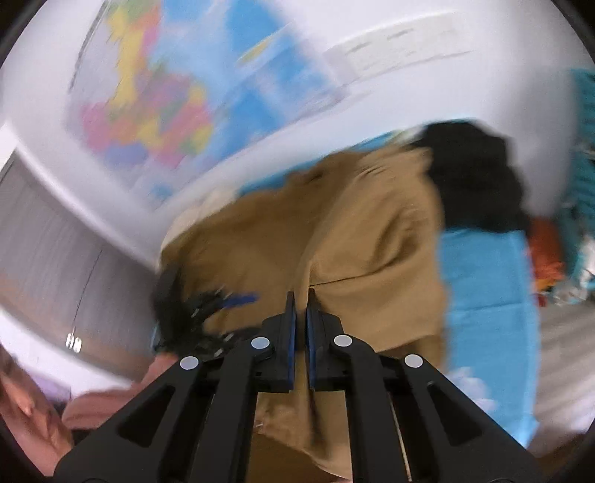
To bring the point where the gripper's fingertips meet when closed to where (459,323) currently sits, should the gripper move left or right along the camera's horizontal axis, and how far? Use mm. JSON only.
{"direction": "right", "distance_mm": 208}

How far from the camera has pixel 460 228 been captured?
0.286m

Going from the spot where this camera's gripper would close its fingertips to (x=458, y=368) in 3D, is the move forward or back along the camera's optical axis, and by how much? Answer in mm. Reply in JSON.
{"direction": "forward", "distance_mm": 80}

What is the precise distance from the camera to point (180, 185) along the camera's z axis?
68.9cm

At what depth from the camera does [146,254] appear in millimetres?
1292

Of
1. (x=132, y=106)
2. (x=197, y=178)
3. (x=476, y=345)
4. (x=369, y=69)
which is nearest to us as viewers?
(x=476, y=345)

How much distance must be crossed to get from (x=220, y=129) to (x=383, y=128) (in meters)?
0.380

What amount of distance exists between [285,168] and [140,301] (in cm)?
143.8

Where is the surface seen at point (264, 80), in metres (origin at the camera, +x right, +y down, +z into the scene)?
(-0.067, -0.329, 0.375)

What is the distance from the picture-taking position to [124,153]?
56.9 centimetres

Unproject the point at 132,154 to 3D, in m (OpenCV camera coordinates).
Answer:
(-0.548, -0.297, 0.571)

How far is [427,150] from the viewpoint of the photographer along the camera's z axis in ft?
1.178

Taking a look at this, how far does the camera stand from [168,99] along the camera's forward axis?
0.410 m

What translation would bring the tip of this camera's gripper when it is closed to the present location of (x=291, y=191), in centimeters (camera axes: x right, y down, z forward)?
(-1.5, -15.5, 37.4)

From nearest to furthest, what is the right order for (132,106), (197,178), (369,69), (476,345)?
(476,345) < (369,69) < (132,106) < (197,178)

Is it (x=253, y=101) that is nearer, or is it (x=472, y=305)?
(x=472, y=305)

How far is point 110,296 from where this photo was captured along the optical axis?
44.36 inches

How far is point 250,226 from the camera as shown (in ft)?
1.616

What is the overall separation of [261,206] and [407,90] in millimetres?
397

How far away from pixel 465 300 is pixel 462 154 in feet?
0.845

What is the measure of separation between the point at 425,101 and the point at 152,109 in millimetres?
639

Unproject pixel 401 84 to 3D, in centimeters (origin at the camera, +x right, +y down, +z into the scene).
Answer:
(19.6, -30.1, 32.4)

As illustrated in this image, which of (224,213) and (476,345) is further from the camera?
(224,213)

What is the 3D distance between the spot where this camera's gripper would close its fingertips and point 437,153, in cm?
38.8

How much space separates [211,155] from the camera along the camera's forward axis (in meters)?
0.567

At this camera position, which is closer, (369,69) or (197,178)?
(369,69)

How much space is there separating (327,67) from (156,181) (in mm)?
664
